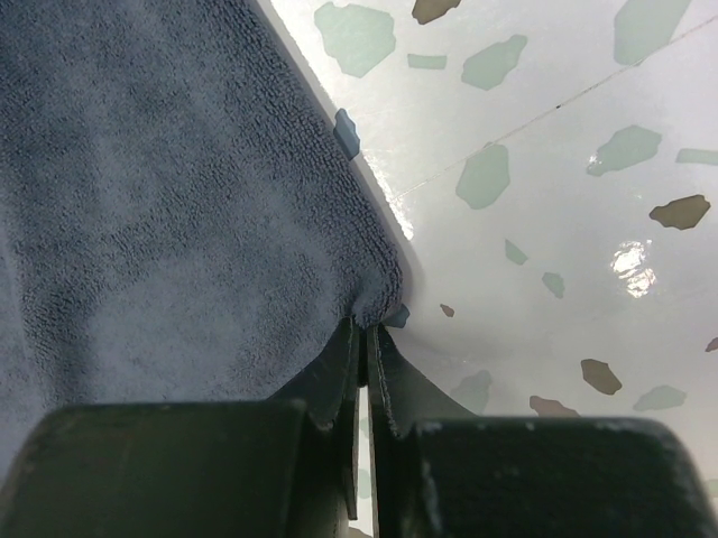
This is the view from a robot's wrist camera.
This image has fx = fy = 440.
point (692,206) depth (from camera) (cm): 10.9
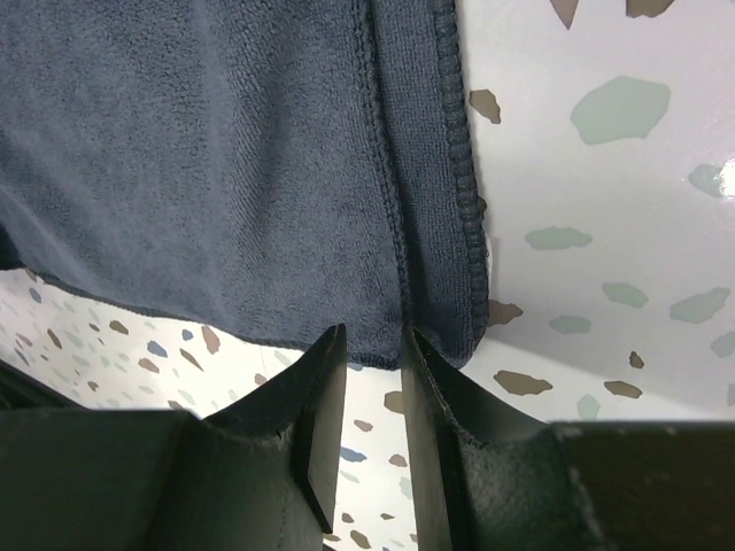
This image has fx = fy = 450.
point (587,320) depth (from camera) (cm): 13.2
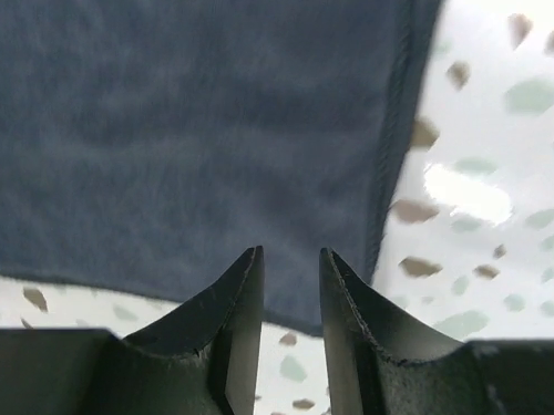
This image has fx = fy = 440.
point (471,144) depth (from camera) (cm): 18.4
